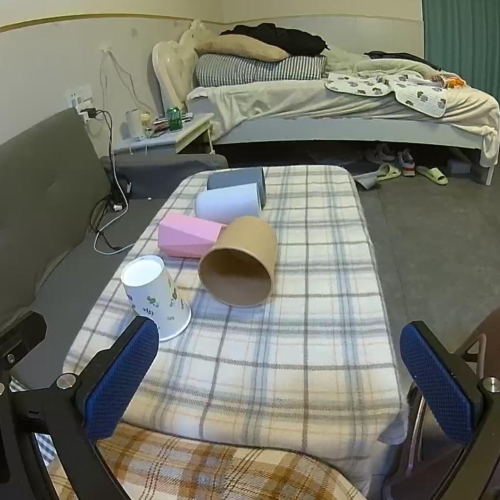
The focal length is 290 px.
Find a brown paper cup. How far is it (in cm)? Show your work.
Pixel: (237, 271)
Edge pixels: (218, 300), (272, 228)
Size in the image = sqrt((272 - 218)^2 + (300 - 228)^2) = 90 px
Real size ≈ 11.3 cm
Distance = focal length * real size / size in the image = 290 * 11.3 / 90 = 36.4 cm
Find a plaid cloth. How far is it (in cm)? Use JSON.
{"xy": [297, 371], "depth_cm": 26.9}
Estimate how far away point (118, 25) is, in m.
1.063
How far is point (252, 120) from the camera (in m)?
1.599
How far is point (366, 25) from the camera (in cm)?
229.9
